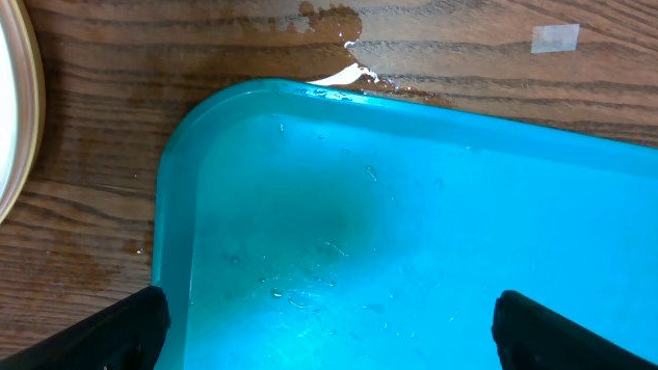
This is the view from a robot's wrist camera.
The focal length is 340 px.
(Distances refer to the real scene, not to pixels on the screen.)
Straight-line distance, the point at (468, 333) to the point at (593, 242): 3.7 inches.
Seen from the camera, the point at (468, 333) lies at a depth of 8.1 inches.
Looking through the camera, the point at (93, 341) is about 2.6 inches away.
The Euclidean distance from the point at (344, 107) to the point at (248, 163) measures 2.0 inches.
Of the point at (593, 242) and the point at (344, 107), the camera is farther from the point at (593, 242).
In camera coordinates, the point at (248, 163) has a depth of 6.2 inches.
